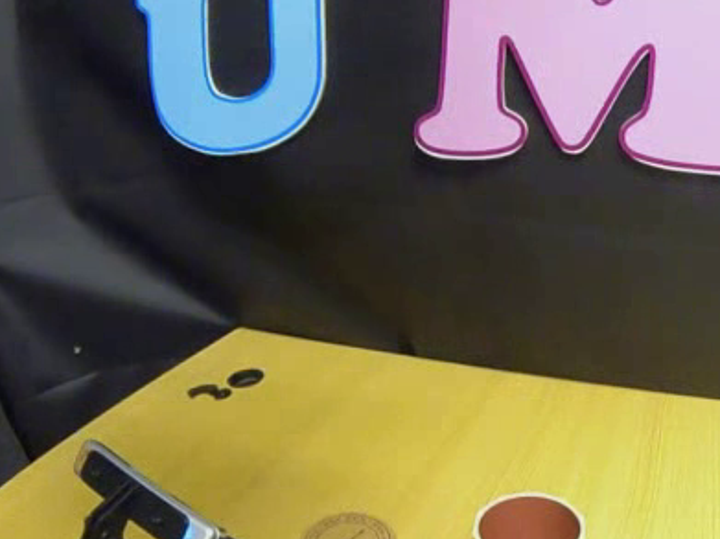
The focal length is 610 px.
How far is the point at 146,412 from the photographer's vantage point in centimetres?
81.1

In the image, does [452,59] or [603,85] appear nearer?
[603,85]

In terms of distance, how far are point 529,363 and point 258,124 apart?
48.5 centimetres

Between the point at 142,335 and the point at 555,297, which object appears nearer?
the point at 555,297

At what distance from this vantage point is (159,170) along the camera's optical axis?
869 millimetres

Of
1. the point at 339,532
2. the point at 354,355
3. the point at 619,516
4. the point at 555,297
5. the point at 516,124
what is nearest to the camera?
the point at 619,516

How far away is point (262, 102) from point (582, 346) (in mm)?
521

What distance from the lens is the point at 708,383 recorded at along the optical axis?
58.4cm

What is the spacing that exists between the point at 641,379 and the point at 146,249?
80.9 cm

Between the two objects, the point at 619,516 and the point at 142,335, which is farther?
the point at 142,335

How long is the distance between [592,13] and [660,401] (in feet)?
1.642

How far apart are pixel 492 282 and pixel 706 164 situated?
288 millimetres

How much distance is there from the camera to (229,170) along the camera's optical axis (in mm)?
801

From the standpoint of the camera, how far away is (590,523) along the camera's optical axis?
0.445 m

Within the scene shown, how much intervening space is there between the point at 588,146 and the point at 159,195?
0.649 meters

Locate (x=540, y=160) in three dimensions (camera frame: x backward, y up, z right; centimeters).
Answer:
(-57.8, 12.8, 17.7)

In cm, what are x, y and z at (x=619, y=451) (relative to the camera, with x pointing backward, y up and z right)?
(-53.7, -21.3, 25.8)

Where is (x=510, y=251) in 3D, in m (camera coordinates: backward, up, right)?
(-0.645, 0.024, 0.167)

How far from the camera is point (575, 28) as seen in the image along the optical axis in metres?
0.504

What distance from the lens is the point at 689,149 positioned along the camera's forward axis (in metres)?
0.494

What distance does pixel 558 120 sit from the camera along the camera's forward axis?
55.0cm

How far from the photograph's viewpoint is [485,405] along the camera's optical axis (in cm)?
68.1

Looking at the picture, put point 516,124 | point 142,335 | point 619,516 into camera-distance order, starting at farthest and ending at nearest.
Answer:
point 142,335
point 516,124
point 619,516
